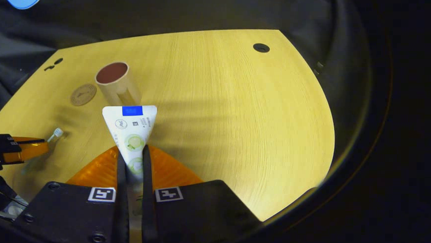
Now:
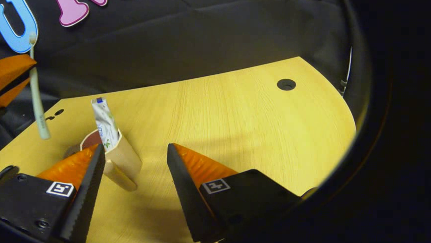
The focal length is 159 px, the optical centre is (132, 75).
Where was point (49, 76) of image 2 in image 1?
[48, 29]
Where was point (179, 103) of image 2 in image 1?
[170, 51]
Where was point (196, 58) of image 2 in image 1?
[186, 16]
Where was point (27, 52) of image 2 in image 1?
[31, 7]
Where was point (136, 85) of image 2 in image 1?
[132, 36]
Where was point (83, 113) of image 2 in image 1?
[82, 61]
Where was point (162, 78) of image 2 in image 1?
[155, 31]
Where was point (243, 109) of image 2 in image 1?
[221, 60]
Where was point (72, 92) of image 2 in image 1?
[70, 42]
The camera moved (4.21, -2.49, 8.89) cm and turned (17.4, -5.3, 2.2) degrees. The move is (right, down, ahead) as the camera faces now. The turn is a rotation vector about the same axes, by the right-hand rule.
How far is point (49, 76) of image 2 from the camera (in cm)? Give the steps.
Same point in image 1: (48, 29)
Lens distortion: too large to triangulate
Depth ≈ 66.9 cm
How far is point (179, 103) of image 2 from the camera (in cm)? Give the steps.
Same point in image 1: (170, 51)
Lens distortion: too large to triangulate
Depth ≈ 40.5 cm
